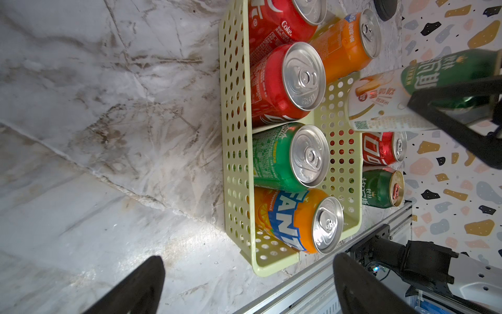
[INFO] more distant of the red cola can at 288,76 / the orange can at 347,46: The orange can.
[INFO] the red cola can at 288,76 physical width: 7.1 cm.
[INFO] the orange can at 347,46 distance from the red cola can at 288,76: 11.6 cm.
